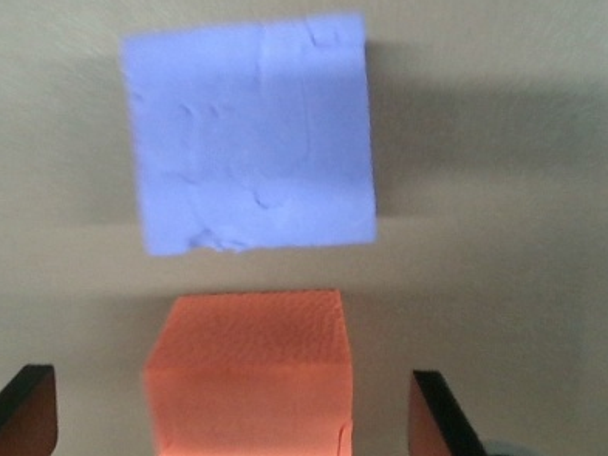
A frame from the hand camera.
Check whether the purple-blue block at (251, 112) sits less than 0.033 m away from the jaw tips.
No

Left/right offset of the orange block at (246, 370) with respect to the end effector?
0.004 m to the right

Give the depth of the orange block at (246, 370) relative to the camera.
Approximately 0.166 m

